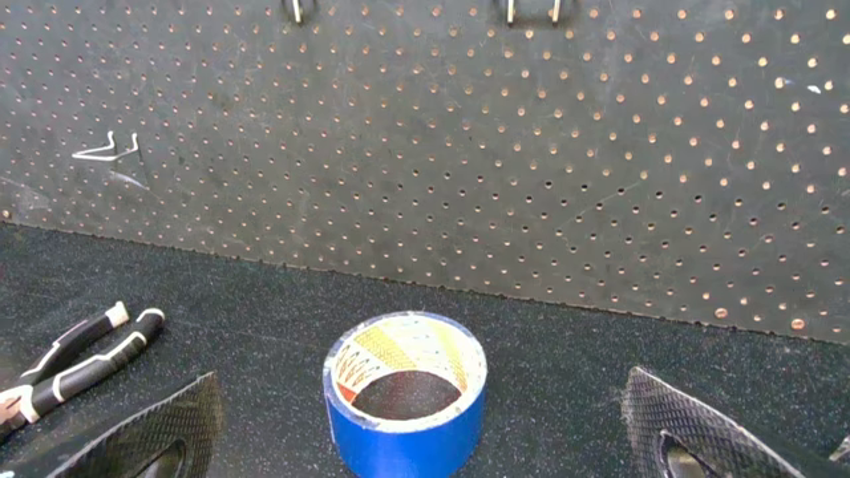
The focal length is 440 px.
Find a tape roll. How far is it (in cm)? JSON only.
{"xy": [405, 363], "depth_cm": 29.6}
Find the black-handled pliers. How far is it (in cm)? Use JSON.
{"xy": [48, 384], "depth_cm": 28.2}
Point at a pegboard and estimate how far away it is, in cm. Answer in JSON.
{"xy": [589, 161], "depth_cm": 31.0}
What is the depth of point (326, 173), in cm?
37.0
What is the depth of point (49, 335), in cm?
33.8
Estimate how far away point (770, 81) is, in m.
0.262
